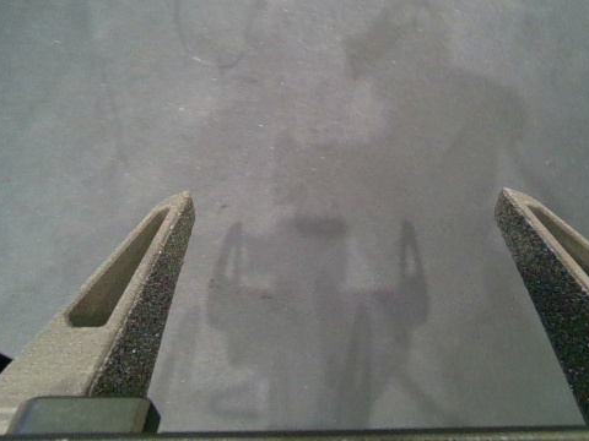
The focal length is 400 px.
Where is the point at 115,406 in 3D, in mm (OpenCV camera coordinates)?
(-28, 29, 63)

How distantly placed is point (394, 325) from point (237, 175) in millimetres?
130

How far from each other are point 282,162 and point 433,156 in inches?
3.58

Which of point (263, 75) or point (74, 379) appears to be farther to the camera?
point (263, 75)

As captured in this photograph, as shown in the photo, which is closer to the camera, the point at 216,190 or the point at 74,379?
the point at 74,379

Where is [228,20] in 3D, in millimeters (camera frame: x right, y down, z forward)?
(-39, -120, 239)

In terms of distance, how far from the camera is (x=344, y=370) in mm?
237

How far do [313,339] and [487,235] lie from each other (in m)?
0.12

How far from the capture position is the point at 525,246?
0.10 m

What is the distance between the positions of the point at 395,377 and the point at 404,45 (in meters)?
0.20

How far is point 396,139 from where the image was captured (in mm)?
237

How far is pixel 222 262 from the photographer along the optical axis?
24.0 cm

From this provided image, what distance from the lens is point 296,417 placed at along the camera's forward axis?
23.8 cm

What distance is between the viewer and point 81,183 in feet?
0.79

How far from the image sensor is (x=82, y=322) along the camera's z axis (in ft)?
0.27

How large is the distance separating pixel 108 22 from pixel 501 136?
0.24m

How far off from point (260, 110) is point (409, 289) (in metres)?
0.14

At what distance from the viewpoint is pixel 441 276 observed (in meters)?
0.24

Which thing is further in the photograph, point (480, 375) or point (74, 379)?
point (480, 375)

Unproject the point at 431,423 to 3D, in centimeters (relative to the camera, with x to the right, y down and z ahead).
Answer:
(8.3, 12.3, 23.6)

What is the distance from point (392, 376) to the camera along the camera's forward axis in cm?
23.7
